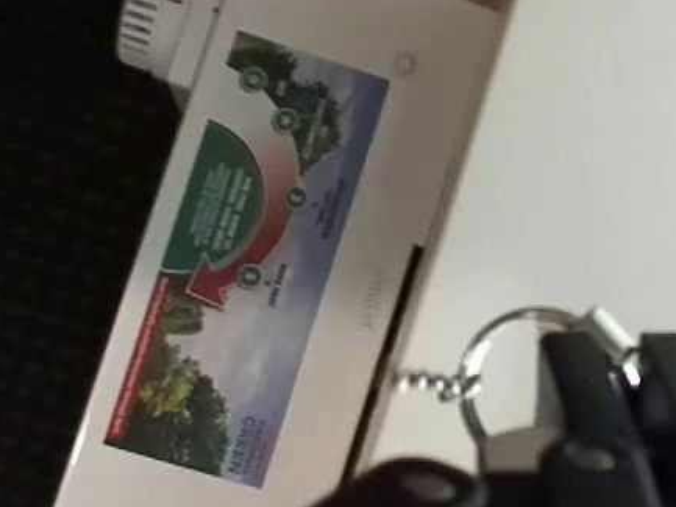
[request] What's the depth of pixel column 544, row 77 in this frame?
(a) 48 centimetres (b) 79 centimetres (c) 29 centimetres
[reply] (a) 48 centimetres
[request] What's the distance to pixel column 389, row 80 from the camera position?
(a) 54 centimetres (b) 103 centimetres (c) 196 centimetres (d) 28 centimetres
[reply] (a) 54 centimetres
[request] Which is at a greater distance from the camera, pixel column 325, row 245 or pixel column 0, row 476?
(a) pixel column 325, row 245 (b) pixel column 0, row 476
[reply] (b) pixel column 0, row 476
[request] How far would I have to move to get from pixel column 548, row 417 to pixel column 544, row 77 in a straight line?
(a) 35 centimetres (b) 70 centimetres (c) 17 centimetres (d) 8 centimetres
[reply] (a) 35 centimetres
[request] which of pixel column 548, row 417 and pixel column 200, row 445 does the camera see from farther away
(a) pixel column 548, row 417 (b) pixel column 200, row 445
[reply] (b) pixel column 200, row 445
